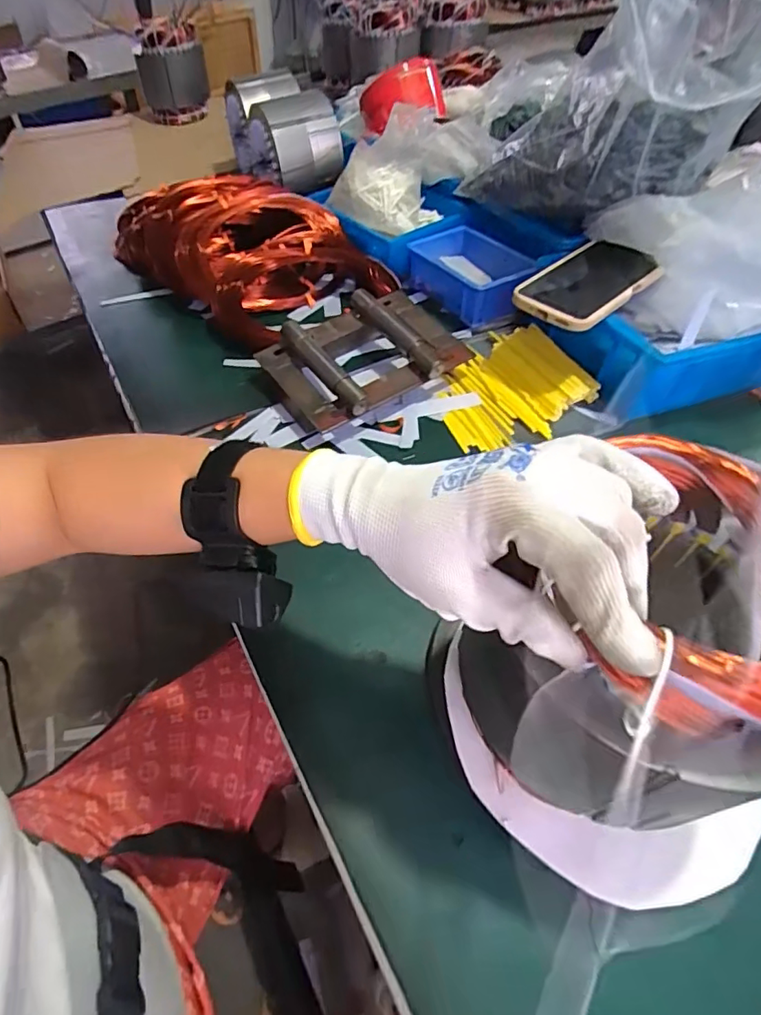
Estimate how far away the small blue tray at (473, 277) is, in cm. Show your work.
Opposite edges: (408, 246), (512, 298)
Real size ≈ 14.3 cm
Size in the image = sqrt((512 - 408)^2 + (298 - 246)^2) = 116 px
Focal length ≈ 530 px
Depth = focal length * real size / size in the image = 530 * 14.3 / 116 = 65.3 cm
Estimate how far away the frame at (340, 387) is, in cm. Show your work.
Opposite edges: (277, 392), (438, 321)
Real size ≈ 18.7 cm
Size in the image = sqrt((438 - 277)^2 + (392 - 321)^2) = 176 px
Depth = focal length * real size / size in the image = 530 * 18.7 / 176 = 56.3 cm
